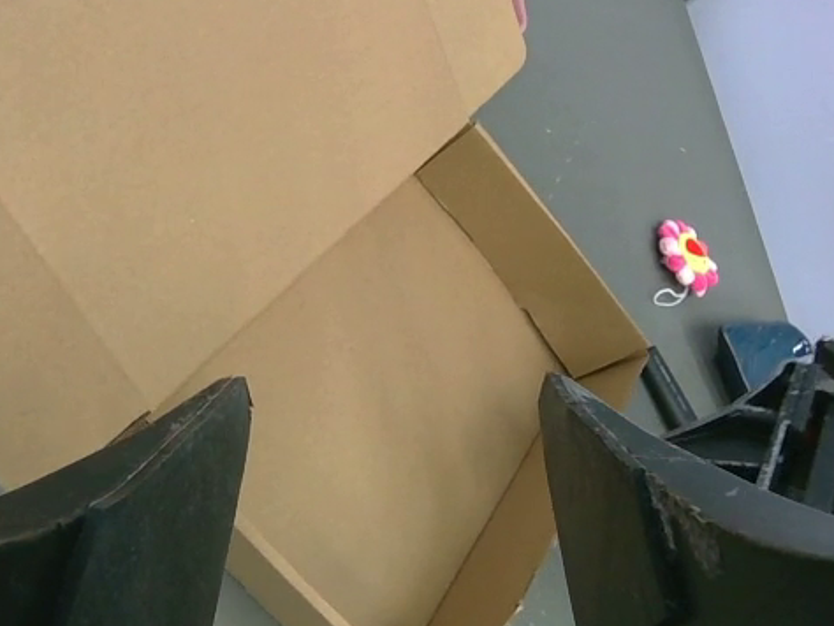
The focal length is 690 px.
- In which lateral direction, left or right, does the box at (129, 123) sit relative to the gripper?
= left
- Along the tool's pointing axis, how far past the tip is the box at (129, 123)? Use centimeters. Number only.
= 12.0
